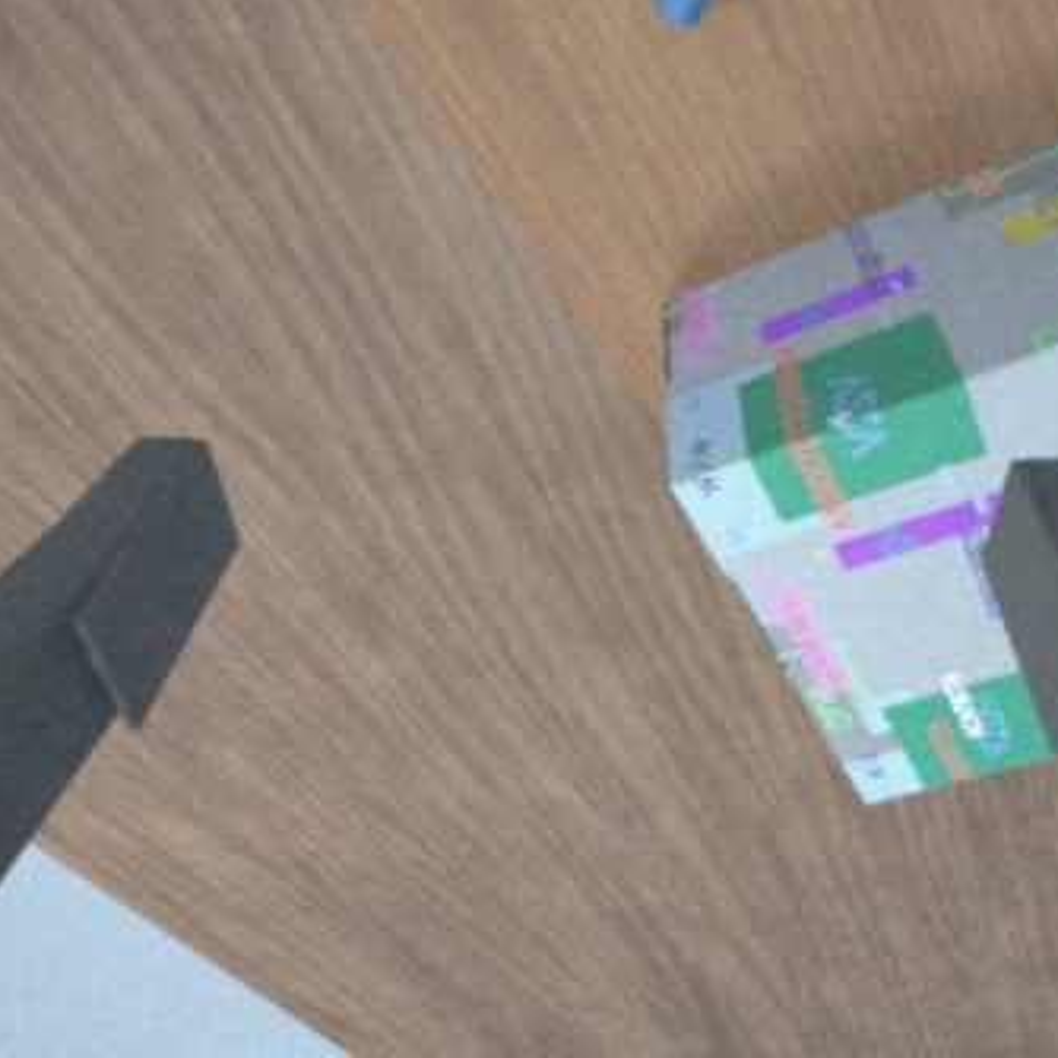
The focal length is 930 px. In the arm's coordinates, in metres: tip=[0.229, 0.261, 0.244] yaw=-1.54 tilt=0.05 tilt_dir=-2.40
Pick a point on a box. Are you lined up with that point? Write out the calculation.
Box: pixel (1037, 340)
Going straight down, the gripper lands at: (620, 114)
Gap right in the image ≈ 0.088 m
Gap up in the image ≈ -0.019 m
Image right, in the arm's axes = (cos(yaw), sin(yaw)) = (cos(-1.54), sin(-1.54)) = (0.031, -1.000)
Image up, in the arm's axes = (-sin(yaw), cos(yaw)) = (1.000, 0.031)
Move = gap right × image right + gap up × image up = 0.088 × (0.031, -1.000) + (-0.019) × (1.000, 0.031) = (-0.016, -0.089) m
New position = tip + move = (0.229, 0.261) + (-0.016, -0.089) = (0.213, 0.172) m
Distance to move = √((-0.016)² + (-0.089)²) = 0.090 m
Lined up (within 0.02 m)? 0.090 ≥ 0.02, so no
